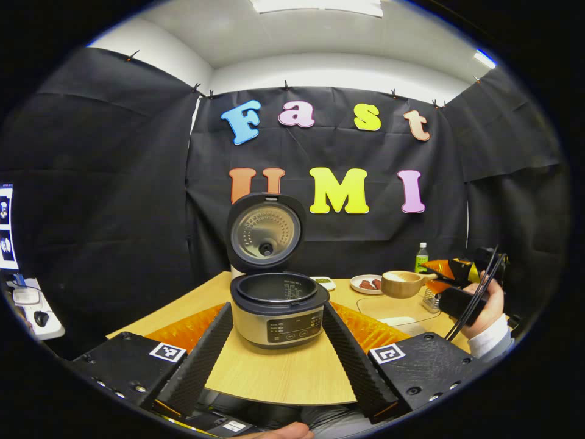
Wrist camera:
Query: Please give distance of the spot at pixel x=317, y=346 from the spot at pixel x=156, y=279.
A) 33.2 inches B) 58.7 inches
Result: A)
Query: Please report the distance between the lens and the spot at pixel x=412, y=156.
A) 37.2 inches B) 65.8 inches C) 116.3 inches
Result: A)
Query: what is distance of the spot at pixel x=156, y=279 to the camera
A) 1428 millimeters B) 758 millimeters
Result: B)
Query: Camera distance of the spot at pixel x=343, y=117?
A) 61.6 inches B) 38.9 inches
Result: B)
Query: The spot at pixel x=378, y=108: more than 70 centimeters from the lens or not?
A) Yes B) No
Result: A)
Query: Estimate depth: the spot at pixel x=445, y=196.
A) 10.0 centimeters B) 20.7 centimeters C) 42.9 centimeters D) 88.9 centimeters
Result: D)
